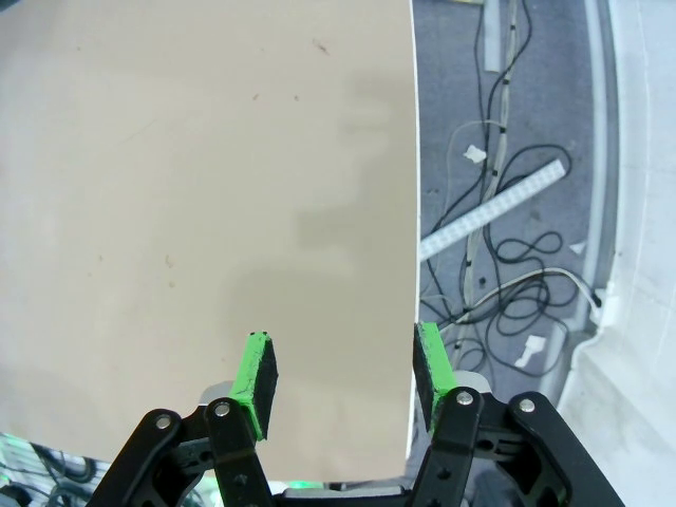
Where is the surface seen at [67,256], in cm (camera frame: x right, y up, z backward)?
(-30.3, 1.1, -36.8)

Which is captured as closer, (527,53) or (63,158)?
(63,158)

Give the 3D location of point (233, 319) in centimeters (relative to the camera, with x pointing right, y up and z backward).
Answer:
(-9.1, -5.0, -34.6)

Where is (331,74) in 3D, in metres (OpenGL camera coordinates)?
(-0.001, 0.154, -0.286)

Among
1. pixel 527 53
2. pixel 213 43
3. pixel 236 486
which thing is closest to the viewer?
pixel 236 486

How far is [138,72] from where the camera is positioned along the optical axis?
0.31 meters

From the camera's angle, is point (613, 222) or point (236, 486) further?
point (613, 222)

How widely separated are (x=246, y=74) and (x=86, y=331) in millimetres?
336

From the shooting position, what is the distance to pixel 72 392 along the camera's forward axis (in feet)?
1.37

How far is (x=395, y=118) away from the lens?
28.6 cm

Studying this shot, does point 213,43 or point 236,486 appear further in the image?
point 213,43

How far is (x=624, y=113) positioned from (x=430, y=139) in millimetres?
682

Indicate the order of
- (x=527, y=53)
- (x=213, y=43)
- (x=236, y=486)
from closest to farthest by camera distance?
(x=236, y=486), (x=213, y=43), (x=527, y=53)

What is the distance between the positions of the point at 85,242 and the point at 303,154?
0.851ft

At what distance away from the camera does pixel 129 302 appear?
0.36 metres

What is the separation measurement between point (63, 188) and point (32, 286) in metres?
0.15

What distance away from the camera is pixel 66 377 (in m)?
0.41

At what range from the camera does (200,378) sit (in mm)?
367

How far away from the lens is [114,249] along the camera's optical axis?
13.91 inches

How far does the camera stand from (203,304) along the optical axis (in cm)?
34.8

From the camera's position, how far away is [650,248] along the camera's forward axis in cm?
88.7

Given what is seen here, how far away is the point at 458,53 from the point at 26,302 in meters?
1.18

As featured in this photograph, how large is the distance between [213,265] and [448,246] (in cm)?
90.8
